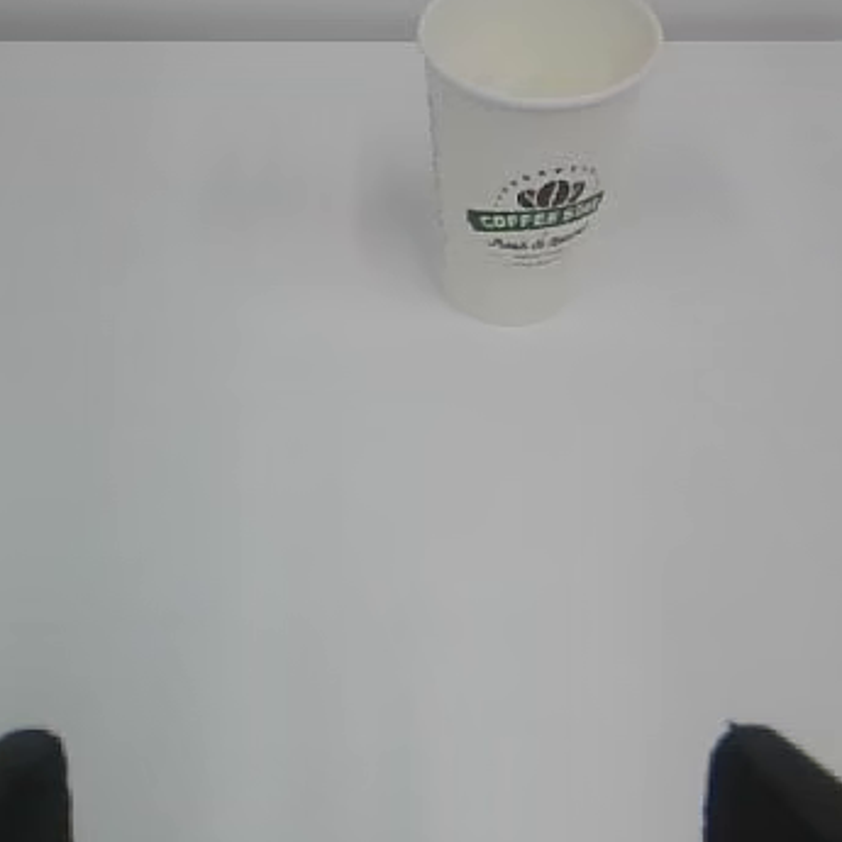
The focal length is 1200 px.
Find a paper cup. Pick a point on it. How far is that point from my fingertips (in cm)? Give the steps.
Where the fingertips would meet: at (390, 819), depth ≈ 12.0 cm
Paper cup: at (538, 52), depth ≈ 49.7 cm
Forward = object depth - fingertip depth = 49.7 - 12.0 = 37.7 cm
Right of the fingertips ≈ 6.8 cm
Down from the fingertips ≈ -21.7 cm
Distance = √(forward² + right² + down²) = √(37.7² + 6.8² + (-21.7)²) = 44.0 cm
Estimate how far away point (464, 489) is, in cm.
46.4
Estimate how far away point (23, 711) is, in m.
0.40
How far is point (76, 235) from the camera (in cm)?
55.5
